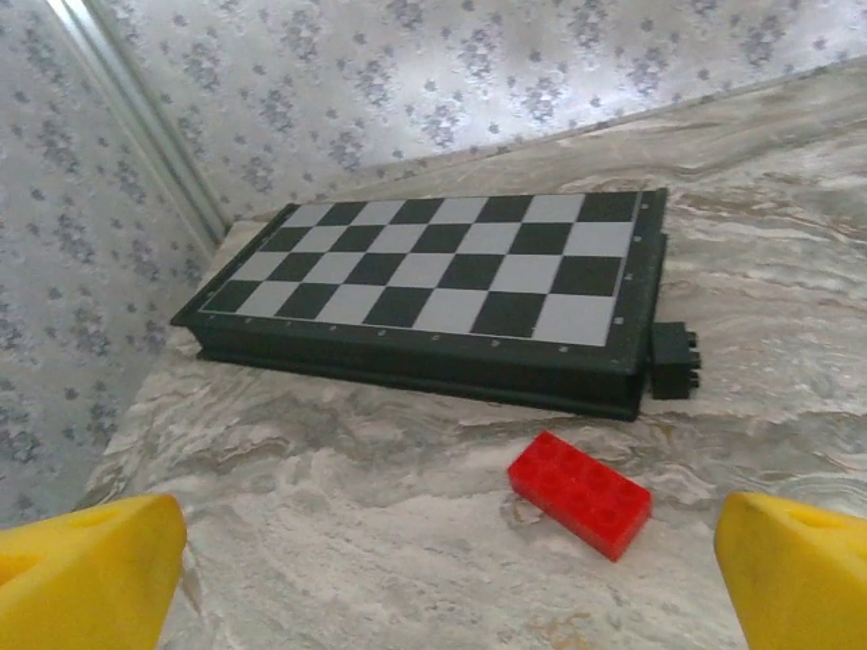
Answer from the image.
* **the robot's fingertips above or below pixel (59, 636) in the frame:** above
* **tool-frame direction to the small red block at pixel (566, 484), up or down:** down
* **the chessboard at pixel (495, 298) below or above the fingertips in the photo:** above
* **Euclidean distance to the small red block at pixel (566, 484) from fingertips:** 18 cm
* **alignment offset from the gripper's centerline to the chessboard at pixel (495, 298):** 3 cm to the right and 6 cm down
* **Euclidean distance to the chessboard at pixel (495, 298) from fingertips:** 26 cm
